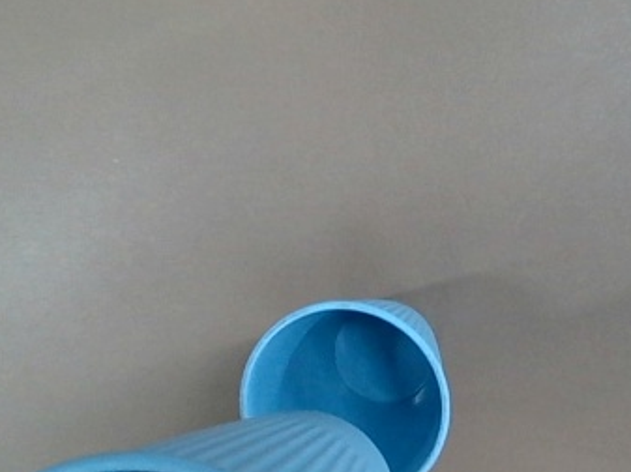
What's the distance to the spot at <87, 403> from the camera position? 427 millimetres
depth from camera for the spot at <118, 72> 407 millimetres
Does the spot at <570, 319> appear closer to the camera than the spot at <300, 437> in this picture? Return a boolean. false
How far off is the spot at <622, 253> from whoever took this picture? 345 millimetres
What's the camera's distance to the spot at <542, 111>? 352 millimetres
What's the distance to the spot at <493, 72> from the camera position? 357 millimetres
